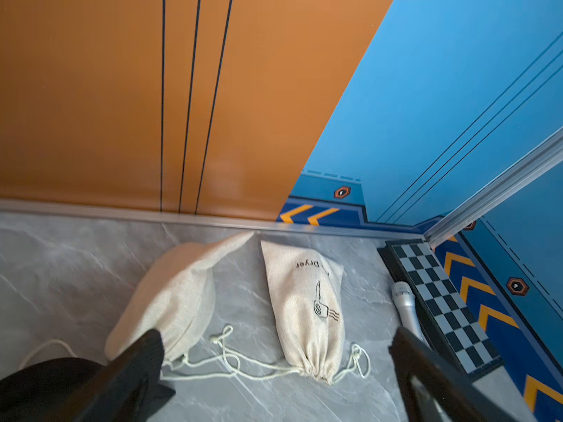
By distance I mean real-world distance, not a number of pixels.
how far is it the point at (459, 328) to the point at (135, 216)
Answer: 759 millimeters
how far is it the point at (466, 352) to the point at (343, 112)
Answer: 553 millimeters
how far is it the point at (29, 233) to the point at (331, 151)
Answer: 552 millimeters
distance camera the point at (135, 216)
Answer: 477 millimeters
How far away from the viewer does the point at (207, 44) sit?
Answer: 309 millimeters
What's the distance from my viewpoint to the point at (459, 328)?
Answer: 563 millimeters
